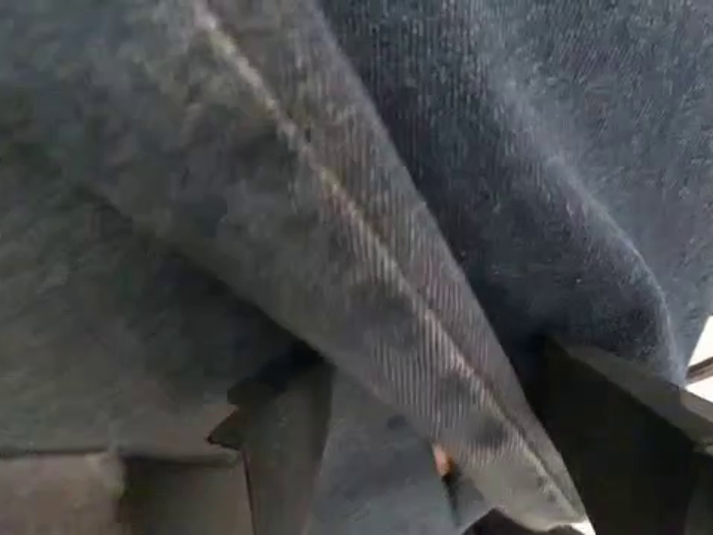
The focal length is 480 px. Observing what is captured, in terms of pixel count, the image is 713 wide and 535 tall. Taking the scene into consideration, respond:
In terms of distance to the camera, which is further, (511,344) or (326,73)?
(511,344)

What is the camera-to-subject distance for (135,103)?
0.067 metres

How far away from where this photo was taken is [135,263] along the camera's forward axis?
82mm

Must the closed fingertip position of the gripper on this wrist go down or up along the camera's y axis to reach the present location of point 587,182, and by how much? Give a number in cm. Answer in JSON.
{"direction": "up", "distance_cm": 3.8}

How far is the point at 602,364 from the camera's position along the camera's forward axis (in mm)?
80

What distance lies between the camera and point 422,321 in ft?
0.271

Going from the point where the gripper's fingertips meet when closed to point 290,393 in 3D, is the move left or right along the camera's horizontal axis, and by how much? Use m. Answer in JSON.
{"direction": "left", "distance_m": 0.030}

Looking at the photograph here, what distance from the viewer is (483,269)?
0.307 feet

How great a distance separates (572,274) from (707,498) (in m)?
0.049

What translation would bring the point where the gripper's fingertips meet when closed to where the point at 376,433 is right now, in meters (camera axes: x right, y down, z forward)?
(-0.015, 0.019, 0.005)

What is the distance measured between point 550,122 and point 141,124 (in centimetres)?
7.0

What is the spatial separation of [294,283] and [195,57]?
3.5 centimetres

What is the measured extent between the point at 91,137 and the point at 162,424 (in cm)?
5.4

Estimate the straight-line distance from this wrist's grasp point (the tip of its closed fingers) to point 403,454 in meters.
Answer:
0.030

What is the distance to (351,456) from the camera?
11.4cm

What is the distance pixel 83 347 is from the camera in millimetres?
84

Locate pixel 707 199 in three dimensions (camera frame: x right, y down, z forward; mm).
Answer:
(82, -16, 105)

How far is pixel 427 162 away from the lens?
8.3 centimetres

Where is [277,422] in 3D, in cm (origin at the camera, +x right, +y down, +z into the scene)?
(-1.1, 2.2, 6.9)

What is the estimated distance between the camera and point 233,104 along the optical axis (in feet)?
0.218

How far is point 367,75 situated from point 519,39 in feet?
0.094

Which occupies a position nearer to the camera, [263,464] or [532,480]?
[263,464]

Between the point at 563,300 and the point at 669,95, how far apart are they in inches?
1.88

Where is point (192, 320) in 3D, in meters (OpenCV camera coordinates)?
(-0.029, 0.009, 0.088)

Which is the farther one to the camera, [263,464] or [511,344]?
[511,344]
